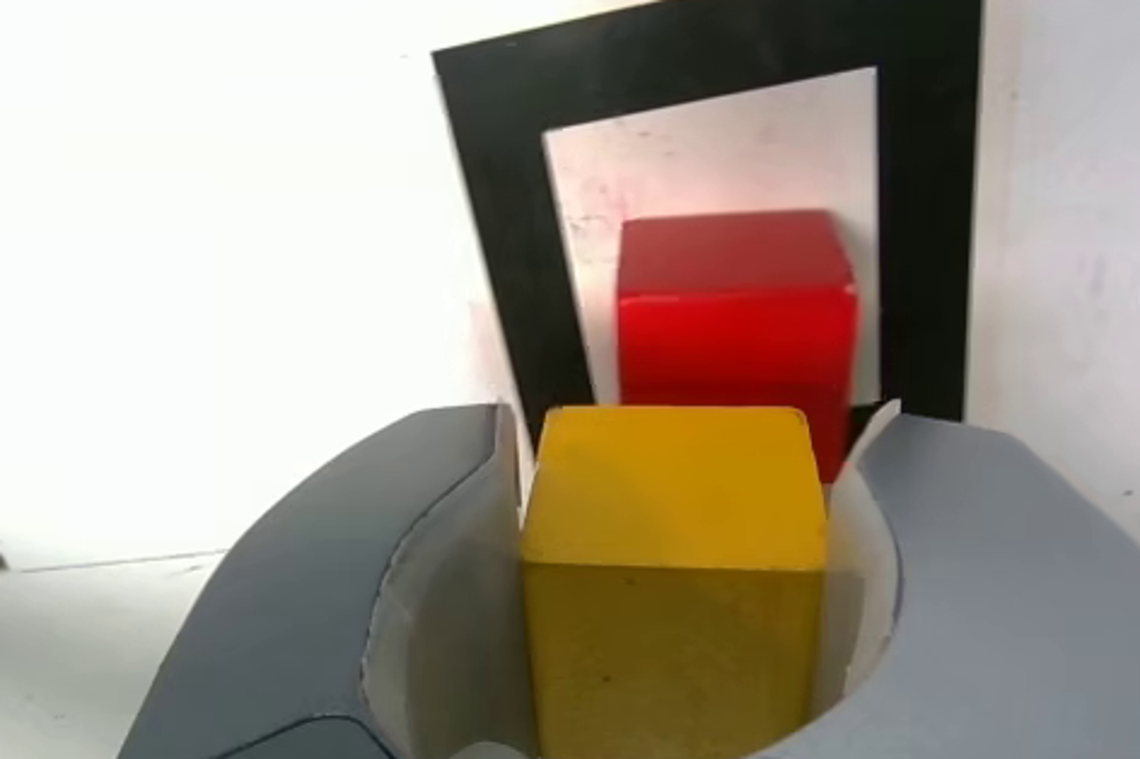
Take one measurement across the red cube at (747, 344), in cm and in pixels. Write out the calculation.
Real size ≈ 4.0 cm
Edges: (617, 344), (856, 344)
Size in the image = 856 - 617 = 239 px
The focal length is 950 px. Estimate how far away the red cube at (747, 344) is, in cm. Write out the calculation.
Depth = focal length · real size / size in the image = 950 · 4.0 / 239 = 15.9 cm
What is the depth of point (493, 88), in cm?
18.0
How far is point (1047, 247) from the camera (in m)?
0.184
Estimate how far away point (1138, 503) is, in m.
0.214
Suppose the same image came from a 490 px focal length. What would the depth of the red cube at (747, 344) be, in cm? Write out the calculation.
Depth = focal length · real size / size in the image = 490 · 4.0 / 239 = 8.2 cm
